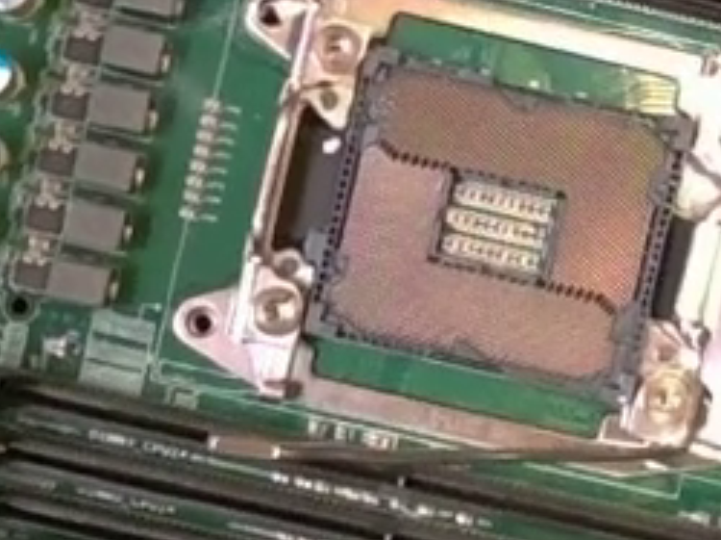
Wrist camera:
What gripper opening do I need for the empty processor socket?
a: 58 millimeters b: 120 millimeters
a
